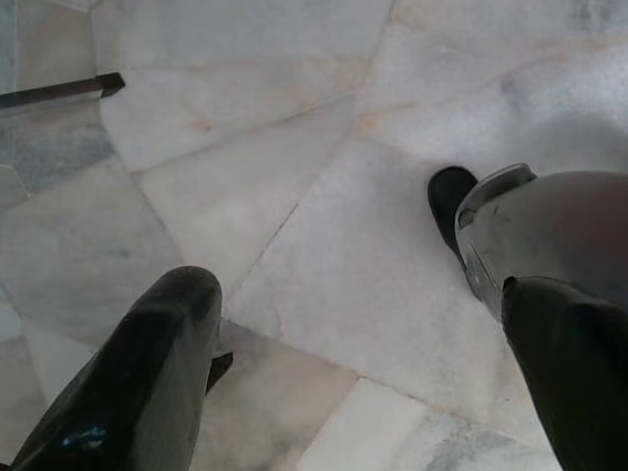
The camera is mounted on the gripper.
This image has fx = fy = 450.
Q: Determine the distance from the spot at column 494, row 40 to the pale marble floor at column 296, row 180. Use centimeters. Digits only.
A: 30.6
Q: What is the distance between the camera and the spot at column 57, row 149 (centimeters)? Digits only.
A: 68.5
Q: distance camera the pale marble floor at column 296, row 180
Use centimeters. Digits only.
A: 62.5
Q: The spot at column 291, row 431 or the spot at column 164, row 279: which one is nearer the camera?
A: spot at column 164, row 279
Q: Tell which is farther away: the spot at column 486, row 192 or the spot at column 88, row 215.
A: spot at column 88, row 215
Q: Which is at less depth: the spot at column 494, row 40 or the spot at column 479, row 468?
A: spot at column 494, row 40
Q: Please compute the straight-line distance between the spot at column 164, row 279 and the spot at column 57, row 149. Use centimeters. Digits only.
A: 70.6
